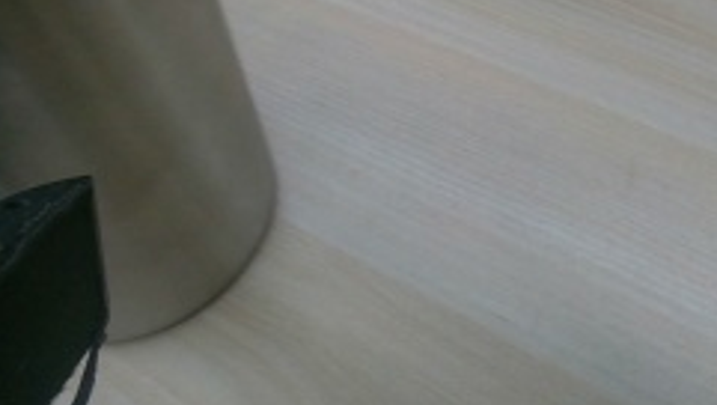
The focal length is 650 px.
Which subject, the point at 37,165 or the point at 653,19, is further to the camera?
the point at 653,19

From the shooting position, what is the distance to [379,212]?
0.19 metres

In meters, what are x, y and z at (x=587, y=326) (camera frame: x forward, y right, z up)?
(0.167, 0.058, -0.031)

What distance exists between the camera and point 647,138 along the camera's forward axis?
0.630 feet

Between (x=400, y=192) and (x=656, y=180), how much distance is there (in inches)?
2.89

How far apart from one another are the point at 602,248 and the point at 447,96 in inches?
2.62

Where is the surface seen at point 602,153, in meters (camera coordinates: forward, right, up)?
(0.191, 0.072, 0.015)

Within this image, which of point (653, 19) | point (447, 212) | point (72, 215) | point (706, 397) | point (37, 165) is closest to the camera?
point (72, 215)

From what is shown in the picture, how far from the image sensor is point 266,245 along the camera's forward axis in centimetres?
18.5

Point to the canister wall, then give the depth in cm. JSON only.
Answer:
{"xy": [10, 40], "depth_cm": 9.3}

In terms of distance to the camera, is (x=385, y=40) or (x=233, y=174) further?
(x=385, y=40)

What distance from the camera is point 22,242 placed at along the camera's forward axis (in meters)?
0.07

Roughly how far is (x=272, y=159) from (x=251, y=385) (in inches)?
2.52

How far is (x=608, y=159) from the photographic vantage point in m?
0.19

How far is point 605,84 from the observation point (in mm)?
203

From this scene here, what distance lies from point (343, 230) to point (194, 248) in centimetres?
4.6

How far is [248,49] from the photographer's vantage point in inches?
8.82

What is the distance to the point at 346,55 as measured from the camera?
0.22 m
